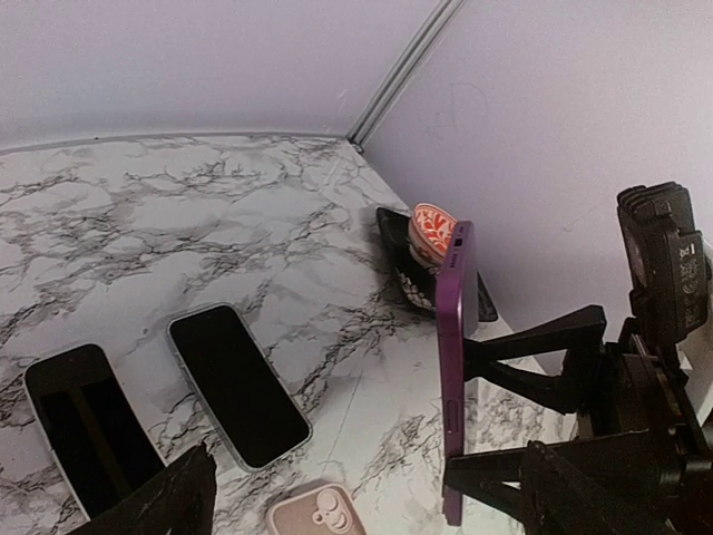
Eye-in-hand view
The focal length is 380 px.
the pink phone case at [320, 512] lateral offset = Left 3.7 cm.
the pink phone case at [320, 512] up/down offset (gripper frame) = Down 20.3 cm.
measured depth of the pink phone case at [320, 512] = 26.9 cm.
